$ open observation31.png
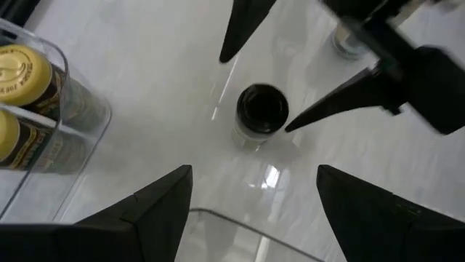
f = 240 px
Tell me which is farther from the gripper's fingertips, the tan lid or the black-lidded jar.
tan lid

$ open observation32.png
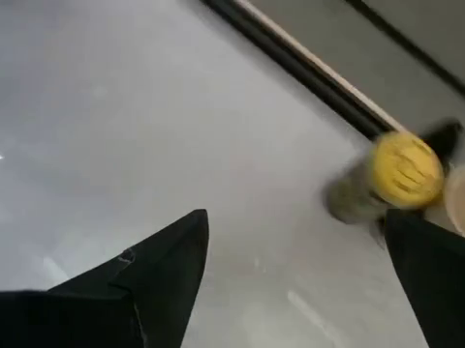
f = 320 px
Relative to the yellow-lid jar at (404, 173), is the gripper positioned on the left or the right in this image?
left

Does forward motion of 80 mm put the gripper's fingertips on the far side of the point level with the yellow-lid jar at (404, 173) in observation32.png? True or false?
False

